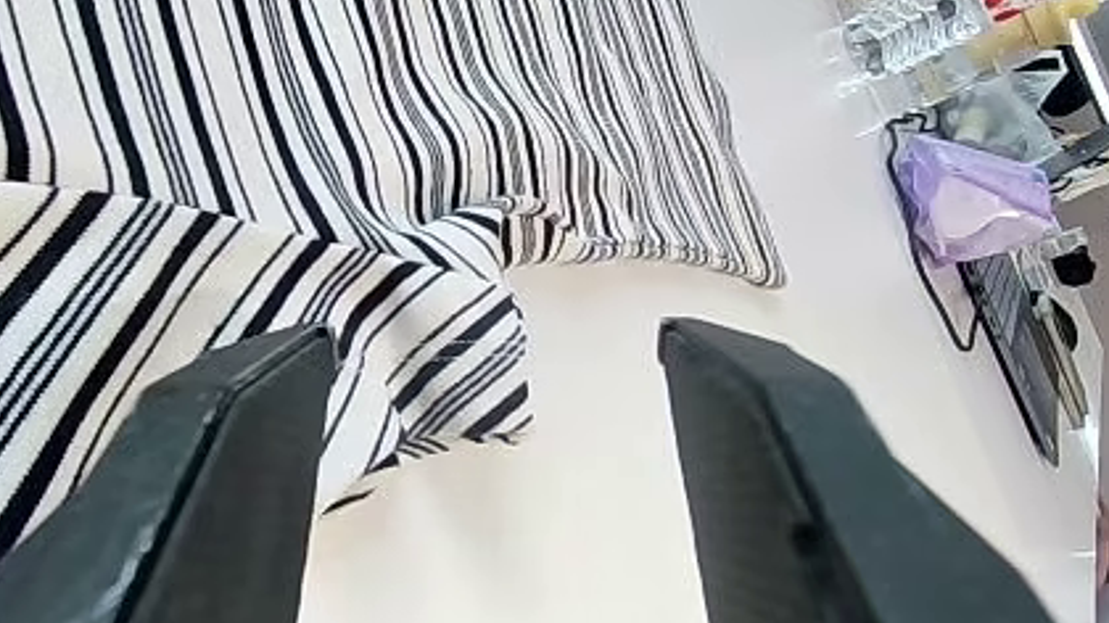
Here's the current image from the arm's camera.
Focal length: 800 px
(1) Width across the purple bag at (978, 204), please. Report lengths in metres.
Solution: 0.114 m
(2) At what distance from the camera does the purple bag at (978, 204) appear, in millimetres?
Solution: 640 mm
